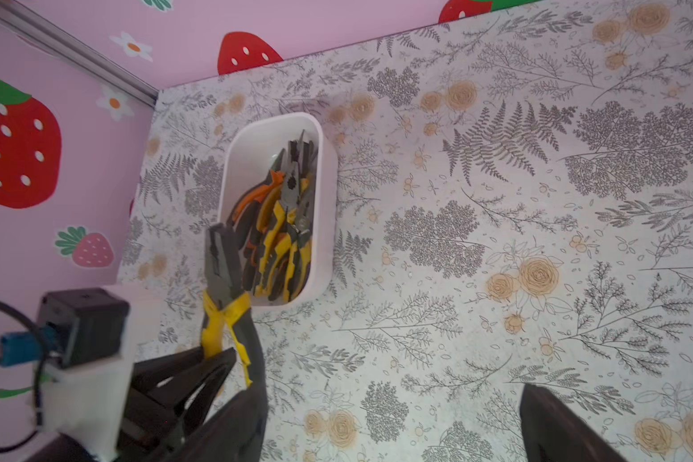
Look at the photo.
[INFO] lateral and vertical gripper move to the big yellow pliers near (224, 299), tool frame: 0.13 m to the left / 0.05 m down.
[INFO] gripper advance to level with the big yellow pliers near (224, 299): 0.12 m.
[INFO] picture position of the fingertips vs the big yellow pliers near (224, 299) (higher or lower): Lower.
